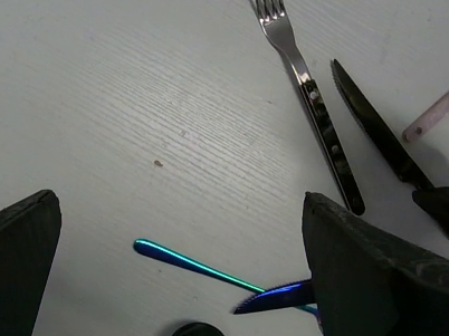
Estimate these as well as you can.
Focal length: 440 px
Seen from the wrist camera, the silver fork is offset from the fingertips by 4 in right.
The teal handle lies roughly 8 in from the fingertips.
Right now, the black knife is 10 in from the gripper tips.
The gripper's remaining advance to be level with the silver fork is 7 in.
